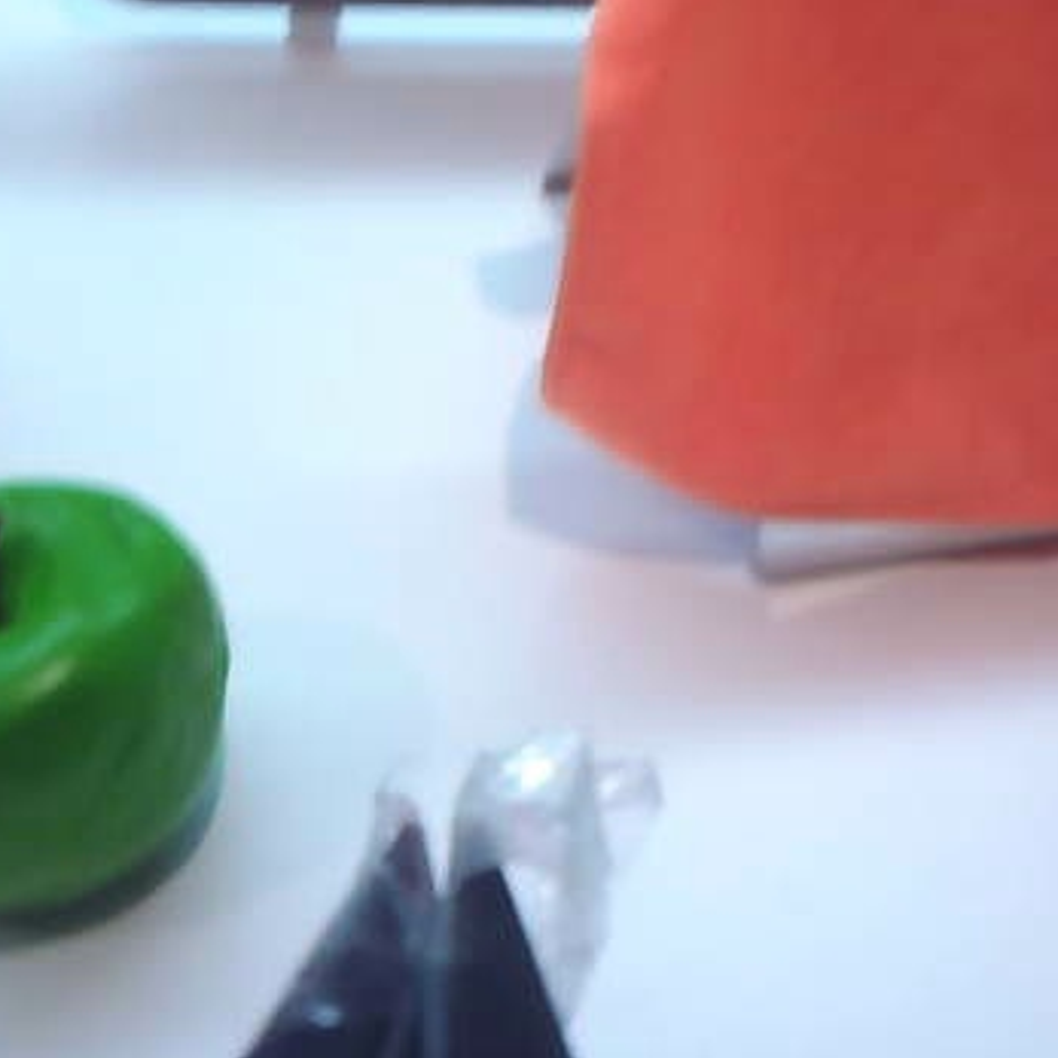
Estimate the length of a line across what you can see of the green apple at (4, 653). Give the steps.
True size ≈ 7.9 cm
Edges: (4, 486), (4, 910)
Size in pixels = 910 - 486 = 424 px
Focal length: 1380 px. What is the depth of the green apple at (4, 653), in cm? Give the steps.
Distance = focal length * true size / size in pixels = 1380 * 7.9 / 424 = 25.7 cm
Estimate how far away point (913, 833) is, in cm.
31.1
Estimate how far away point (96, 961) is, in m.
0.273
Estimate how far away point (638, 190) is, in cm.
31.1
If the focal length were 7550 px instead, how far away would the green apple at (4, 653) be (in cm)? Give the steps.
Distance = focal length * true size / size in pixels = 7550 * 7.9 / 424 = 140.7 cm
